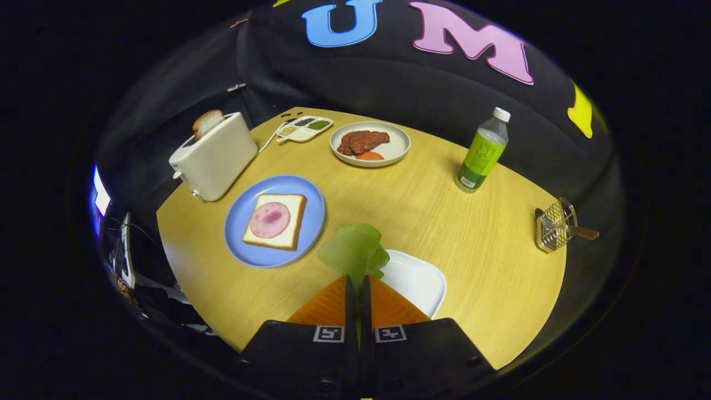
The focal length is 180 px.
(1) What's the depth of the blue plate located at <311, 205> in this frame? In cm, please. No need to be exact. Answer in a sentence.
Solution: The distance from the camera to the blue plate located at <311, 205> is 32 cm.
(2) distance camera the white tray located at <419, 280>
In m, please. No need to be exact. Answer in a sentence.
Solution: The distance from the camera to the white tray located at <419, 280> is 0.24 m.
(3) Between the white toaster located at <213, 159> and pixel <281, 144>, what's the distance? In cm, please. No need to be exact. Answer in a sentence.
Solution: A straight line from the white toaster located at <213, 159> to pixel <281, 144> would be 23 cm long.
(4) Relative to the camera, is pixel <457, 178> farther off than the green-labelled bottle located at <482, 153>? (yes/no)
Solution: yes
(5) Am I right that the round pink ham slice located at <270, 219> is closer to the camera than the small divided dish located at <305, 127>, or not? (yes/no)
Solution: yes
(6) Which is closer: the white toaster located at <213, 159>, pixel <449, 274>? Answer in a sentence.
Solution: Depth-wise, of the white toaster located at <213, 159> and pixel <449, 274>, the nearer is pixel <449, 274>.
